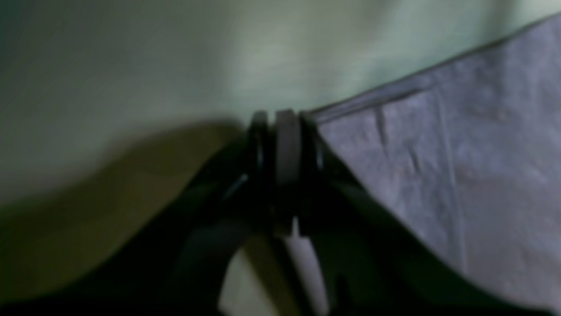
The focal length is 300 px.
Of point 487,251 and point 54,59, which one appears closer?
point 54,59

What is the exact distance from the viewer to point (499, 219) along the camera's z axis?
19.0 cm

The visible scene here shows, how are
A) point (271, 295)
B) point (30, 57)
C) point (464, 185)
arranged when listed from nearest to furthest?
point (30, 57)
point (271, 295)
point (464, 185)

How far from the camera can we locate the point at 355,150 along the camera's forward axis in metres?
0.145

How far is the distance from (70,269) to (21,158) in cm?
4.3

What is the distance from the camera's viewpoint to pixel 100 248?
110 millimetres

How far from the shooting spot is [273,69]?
12.8 cm

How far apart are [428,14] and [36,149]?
0.618ft

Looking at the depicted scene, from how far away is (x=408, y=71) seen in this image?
0.507 feet

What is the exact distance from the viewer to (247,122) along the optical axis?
126 millimetres

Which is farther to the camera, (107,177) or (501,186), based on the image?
(501,186)

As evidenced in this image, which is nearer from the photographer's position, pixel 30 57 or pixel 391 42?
pixel 30 57

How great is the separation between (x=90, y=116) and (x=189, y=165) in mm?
39

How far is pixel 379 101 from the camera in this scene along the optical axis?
0.149 metres

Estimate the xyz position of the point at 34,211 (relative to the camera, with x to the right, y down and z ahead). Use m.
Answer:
(-0.086, 0.018, 0.101)

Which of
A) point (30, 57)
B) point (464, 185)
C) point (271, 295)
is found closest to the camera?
point (30, 57)

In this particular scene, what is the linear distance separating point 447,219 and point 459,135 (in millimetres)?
48

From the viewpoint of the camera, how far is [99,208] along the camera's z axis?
109mm

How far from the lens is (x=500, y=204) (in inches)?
7.46

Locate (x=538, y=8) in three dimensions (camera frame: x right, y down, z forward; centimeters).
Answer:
(16.8, -9.8, 18.9)

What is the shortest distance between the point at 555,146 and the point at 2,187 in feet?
1.004

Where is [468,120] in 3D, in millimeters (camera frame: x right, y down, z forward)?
(109, -22, 173)

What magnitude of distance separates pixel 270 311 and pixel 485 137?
0.158 metres
